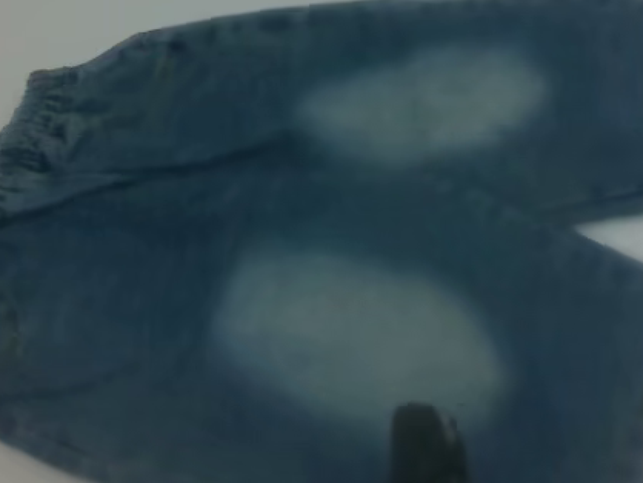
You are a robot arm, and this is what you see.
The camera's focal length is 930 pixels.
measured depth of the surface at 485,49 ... 64.5 cm.
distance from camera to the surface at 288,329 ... 53.5 cm.
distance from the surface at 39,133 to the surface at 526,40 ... 35.7 cm.
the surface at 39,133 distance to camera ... 68.9 cm.
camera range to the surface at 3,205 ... 63.7 cm.
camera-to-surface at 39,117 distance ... 70.1 cm.
